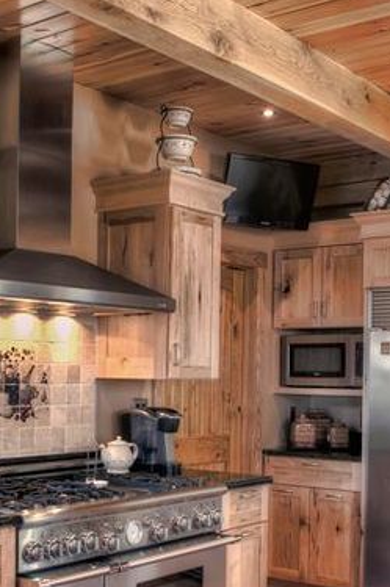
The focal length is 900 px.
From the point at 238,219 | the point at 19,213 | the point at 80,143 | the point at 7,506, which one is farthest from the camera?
the point at 238,219

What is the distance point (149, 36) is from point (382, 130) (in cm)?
176

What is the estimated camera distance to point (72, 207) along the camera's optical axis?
440 centimetres

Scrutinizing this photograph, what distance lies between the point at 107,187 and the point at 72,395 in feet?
3.40

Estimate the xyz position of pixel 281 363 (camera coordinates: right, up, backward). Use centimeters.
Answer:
(58, -48, -608)

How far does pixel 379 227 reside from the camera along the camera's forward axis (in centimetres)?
539

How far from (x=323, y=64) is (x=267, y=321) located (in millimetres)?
2235

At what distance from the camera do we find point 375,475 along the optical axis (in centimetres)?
520

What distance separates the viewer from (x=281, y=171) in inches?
226

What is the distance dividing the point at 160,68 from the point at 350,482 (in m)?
2.65

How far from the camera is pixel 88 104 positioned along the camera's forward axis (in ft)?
15.1

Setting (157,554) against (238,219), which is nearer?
(157,554)

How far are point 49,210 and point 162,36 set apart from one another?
3.30 feet

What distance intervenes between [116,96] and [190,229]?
854 millimetres

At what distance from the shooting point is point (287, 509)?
18.3 feet

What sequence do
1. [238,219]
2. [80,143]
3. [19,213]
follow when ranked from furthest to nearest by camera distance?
[238,219], [80,143], [19,213]

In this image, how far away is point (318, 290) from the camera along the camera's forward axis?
232 inches

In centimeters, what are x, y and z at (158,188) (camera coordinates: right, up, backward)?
(-17, 49, -434)

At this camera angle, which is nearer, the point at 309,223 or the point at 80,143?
the point at 80,143

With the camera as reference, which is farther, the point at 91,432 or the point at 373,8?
the point at 91,432

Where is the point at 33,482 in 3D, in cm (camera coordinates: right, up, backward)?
(-69, -81, -376)

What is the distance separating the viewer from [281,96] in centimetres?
395

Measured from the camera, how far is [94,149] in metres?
4.62
